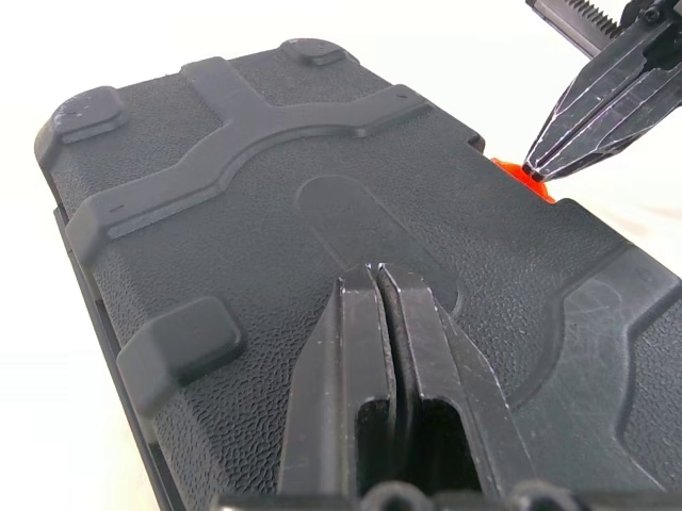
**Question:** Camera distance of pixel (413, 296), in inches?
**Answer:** 3.0 in

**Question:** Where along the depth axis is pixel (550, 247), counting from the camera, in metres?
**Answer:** 0.126 m

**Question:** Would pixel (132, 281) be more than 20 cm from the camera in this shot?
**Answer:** No

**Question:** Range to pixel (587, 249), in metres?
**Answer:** 0.126 m

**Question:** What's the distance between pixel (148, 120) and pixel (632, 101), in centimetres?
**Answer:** 16.4 cm

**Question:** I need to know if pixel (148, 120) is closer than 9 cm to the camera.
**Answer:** No

